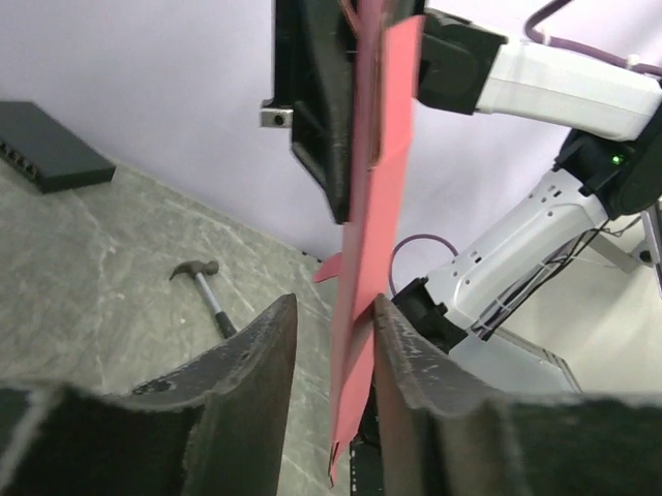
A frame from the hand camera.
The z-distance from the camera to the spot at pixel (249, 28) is 25 inches.
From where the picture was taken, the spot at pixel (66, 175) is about 22 inches away.
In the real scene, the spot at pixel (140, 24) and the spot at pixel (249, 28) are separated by 6 inches, point to point.
